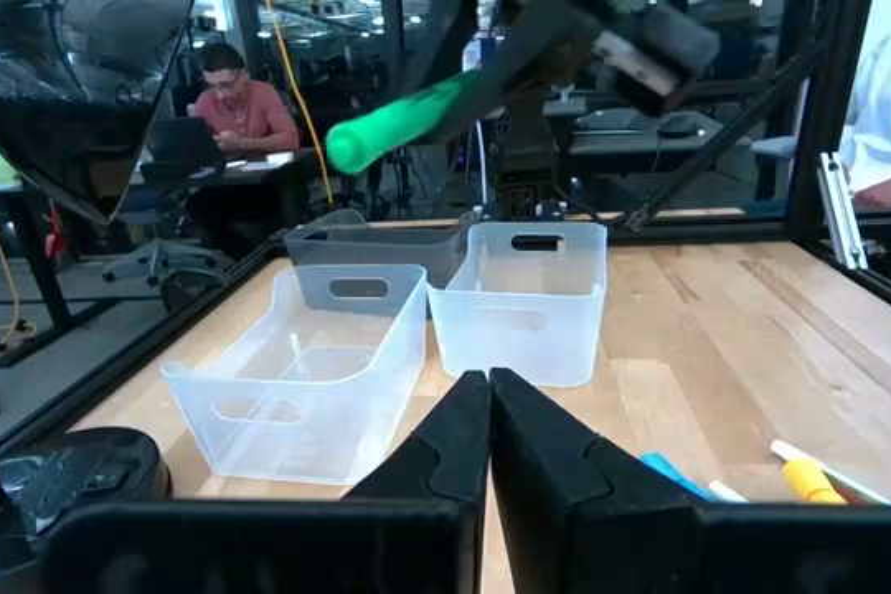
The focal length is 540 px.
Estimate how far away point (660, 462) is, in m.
0.316
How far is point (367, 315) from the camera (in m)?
0.542
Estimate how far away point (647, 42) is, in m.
0.224
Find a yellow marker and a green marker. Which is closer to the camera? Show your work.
Yellow marker: pixel (804, 477), depth ≈ 29.1 cm
Green marker: pixel (363, 137), depth ≈ 20.2 cm
Compare the depths: 20.2 < 29.1
Answer: green marker
